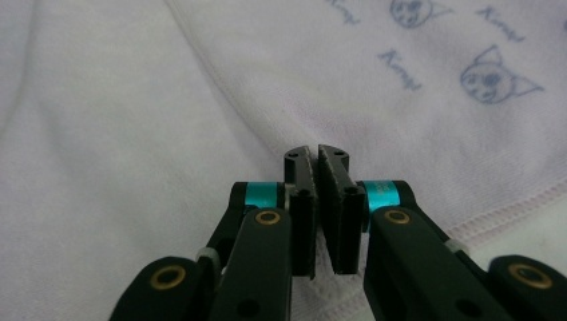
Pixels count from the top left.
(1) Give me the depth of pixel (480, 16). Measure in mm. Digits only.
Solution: 148
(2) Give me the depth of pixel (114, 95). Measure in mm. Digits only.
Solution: 151
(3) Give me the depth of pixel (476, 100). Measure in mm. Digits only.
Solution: 129
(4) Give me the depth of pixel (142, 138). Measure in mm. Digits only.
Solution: 138
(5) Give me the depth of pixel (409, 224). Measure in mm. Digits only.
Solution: 67
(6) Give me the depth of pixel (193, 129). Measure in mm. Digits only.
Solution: 138
